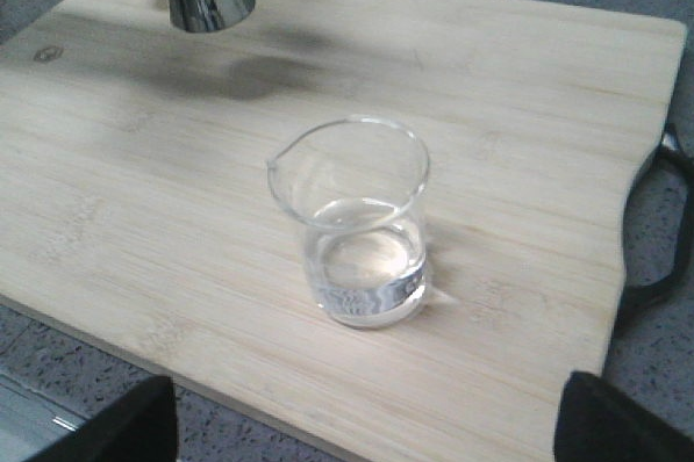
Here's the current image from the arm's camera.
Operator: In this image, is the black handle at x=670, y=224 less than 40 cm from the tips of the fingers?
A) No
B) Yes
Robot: B
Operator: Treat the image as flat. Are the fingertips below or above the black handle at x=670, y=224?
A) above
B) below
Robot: B
